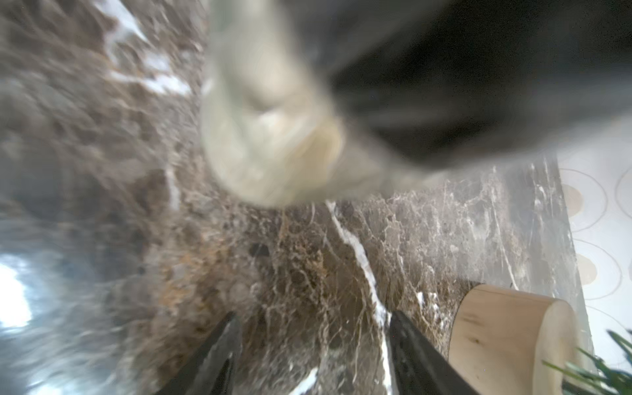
A string stretched from pixel [276, 281] to pixel [84, 250] would measure 7.3 centimetres.
In this image, the depth of pixel [551, 312] is roughly 15.4 centimetres.
As the crow flies, pixel [437, 331] to pixel [153, 370] is 18.0 centimetres.
From the lens, pixel [276, 281] is about 11.0 centimetres away.
The straight-line distance between pixel [220, 242] and pixel [182, 16] is 9.6 centimetres.
In this image, the depth of pixel [153, 370] is roughly 8.4 centimetres.
In this image, the depth of pixel [182, 16] is roughly 9.9 centimetres.
In this image, the depth of pixel [84, 250] is roughly 7.8 centimetres.
